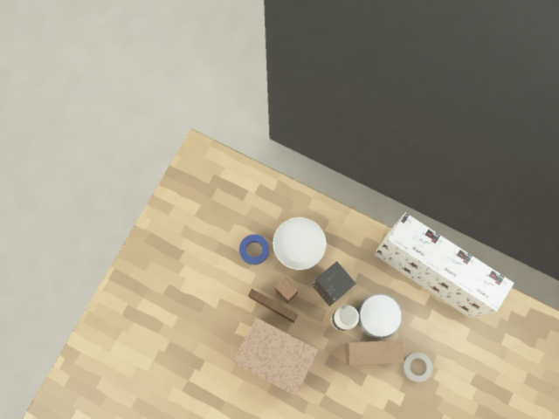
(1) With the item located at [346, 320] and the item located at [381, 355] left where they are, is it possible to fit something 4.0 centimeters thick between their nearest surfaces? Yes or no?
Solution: no
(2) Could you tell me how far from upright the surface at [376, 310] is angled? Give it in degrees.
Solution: 90
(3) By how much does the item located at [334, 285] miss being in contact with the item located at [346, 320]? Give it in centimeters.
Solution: 1.3
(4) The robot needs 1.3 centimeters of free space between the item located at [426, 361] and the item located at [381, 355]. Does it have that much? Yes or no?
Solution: no
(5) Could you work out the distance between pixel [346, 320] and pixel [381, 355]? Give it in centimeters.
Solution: 10.3
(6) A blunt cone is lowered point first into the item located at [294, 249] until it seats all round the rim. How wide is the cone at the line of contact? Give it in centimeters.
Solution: 10.0
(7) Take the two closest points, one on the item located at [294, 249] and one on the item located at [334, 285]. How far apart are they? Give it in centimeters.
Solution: 2.5
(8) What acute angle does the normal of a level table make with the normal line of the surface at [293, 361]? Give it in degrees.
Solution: 0
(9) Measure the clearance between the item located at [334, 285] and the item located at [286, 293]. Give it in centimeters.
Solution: 3.3
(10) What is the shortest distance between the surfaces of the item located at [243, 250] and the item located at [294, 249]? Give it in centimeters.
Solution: 1.2
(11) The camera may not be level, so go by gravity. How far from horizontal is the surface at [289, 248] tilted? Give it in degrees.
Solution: 0
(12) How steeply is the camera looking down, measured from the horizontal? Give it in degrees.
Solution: 77
